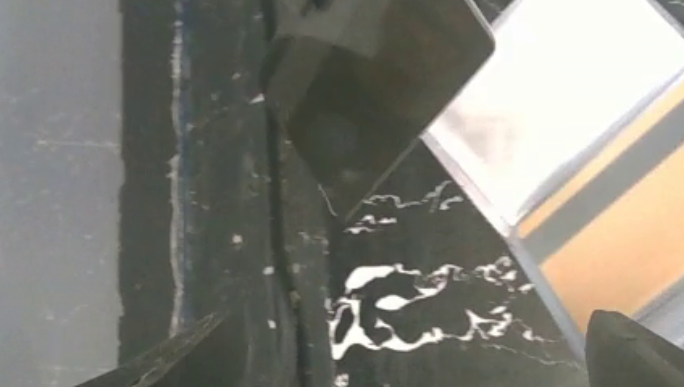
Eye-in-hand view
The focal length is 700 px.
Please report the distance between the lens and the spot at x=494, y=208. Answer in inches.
Approximately 10.3 inches.
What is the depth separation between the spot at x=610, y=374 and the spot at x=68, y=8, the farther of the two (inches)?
Looks like 16.2 inches.
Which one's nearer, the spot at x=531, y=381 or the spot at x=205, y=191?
The spot at x=531, y=381, I think.
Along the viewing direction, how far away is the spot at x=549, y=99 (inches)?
9.9 inches, roughly.
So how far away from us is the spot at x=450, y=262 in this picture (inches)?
Around 11.3 inches.
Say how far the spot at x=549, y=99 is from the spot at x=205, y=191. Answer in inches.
approx 8.4 inches
